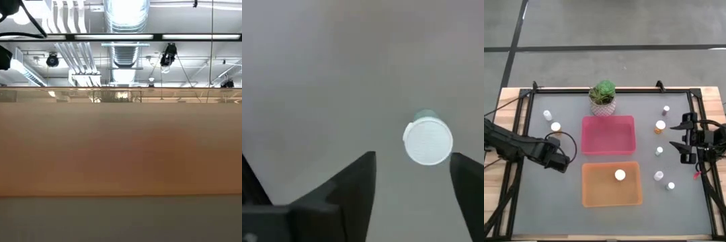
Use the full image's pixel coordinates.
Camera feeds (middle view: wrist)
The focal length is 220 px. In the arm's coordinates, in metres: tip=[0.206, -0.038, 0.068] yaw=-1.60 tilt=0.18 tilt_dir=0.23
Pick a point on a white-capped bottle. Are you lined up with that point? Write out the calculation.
White-capped bottle: pixel (427, 140)
Where the gripper would land: (413, 150)
Error right in the image ≈ 0.008 m
Error up in the image ≈ 0.005 m
Image right, in the arm's axes = (cos(yaw), sin(yaw)) = (cos(-1.60), sin(-1.60)) = (-0.029, -1.000)
Image up, in the arm's axes = (-sin(yaw), cos(yaw)) = (1.000, -0.029)
Move = error right · image right + error up · image up = 0.008 · (-0.029, -1.000) + 0.005 · (1.000, -0.029) = (0.005, -0.008) m
Goal = tip + move = (0.206, -0.038) + (0.005, -0.008) = (0.211, -0.046) m
Length of the move = √(0.005² + (-0.008)²) = 0.009 m
Lined up (within 0.02 m)? 0.009 < 0.02, so yes
